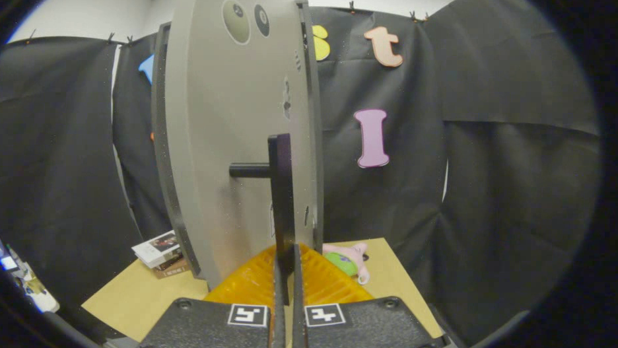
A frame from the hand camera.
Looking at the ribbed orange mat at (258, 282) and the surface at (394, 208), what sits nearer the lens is the ribbed orange mat at (258, 282).
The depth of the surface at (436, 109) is 0.961 metres.
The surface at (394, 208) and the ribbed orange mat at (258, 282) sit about 1.118 metres from each other.
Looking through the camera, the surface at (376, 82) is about 0.935 metres away.
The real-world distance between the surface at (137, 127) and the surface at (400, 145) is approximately 1.368 metres.
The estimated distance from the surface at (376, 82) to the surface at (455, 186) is 0.762 metres.
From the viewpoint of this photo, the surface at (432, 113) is 0.970 metres away.
